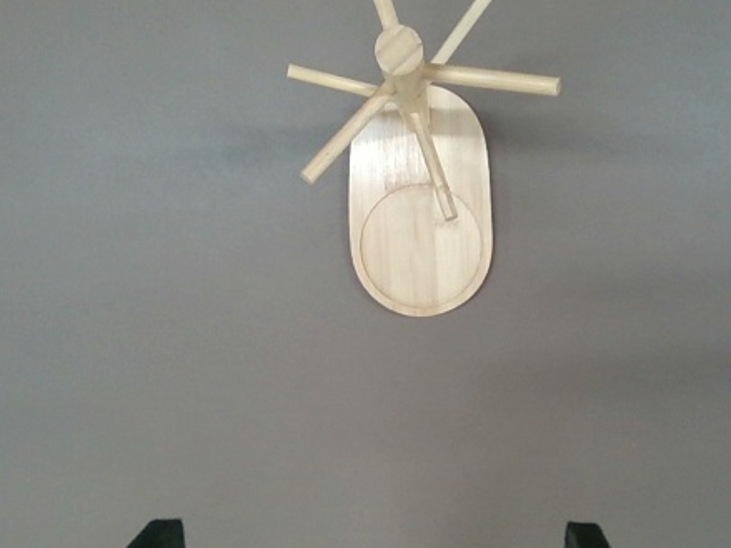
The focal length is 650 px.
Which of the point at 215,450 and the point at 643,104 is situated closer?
the point at 643,104

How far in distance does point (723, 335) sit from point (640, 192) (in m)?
0.167

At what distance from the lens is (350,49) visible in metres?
0.623

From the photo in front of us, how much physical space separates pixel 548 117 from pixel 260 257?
12.20 inches

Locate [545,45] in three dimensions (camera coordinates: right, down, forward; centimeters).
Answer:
(16.8, -21.2, 60.4)

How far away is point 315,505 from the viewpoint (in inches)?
26.63

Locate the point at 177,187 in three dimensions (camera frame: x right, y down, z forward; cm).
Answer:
(-18.3, -8.4, 65.5)

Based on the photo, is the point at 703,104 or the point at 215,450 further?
the point at 215,450

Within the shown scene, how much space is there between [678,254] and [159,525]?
1.927 feet

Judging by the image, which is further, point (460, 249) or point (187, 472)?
point (187, 472)

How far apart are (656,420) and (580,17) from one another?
399 mm

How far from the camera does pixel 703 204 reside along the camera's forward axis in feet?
1.974

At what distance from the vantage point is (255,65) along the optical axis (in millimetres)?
634

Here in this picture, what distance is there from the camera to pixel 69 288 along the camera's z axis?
2.224 feet

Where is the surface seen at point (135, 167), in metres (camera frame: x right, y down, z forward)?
(-0.224, -0.103, 0.657)

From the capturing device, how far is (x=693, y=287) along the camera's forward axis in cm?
61.0

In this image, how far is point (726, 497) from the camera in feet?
2.059

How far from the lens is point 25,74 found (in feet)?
2.161

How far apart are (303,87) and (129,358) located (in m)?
0.327

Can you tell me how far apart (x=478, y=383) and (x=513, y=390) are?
36mm

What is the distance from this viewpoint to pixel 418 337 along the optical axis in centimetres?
64.5
